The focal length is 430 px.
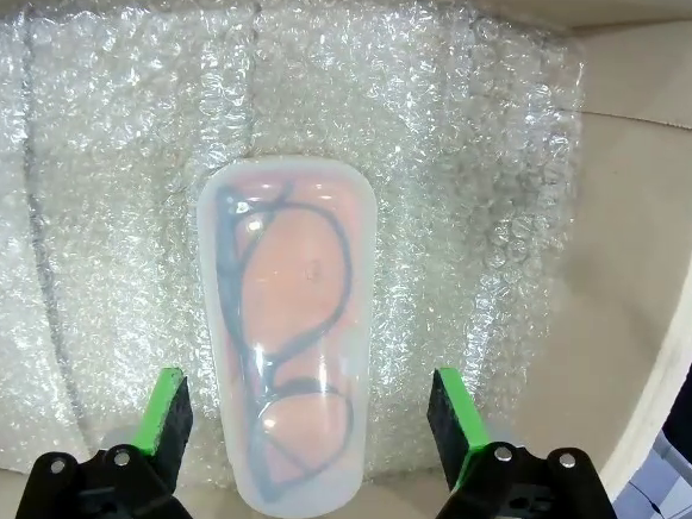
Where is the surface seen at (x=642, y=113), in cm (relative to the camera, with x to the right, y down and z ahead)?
(10.1, -5.0, 11.7)

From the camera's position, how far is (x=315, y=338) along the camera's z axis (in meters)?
0.163

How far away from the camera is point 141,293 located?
0.162 metres

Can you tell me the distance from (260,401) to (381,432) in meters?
0.071

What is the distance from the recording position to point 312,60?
14.2 cm

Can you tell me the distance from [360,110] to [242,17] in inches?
2.15

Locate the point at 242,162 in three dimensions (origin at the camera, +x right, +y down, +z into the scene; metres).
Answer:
(-0.036, -0.034, 0.147)

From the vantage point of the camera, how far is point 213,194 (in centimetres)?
13.8

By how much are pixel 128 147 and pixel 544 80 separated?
6.35 inches

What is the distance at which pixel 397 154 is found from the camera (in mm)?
159

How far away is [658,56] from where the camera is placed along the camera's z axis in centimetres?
10.5

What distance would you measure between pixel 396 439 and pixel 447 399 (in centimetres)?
10.2

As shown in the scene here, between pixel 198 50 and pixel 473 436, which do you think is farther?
pixel 198 50

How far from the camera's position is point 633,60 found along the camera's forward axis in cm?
11.6

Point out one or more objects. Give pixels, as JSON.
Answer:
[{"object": "pale pink glasses case", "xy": [287, 333]}]

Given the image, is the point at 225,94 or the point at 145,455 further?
the point at 225,94

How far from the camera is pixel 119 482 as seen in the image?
78 mm

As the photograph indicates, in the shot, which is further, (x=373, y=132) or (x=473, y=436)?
(x=373, y=132)
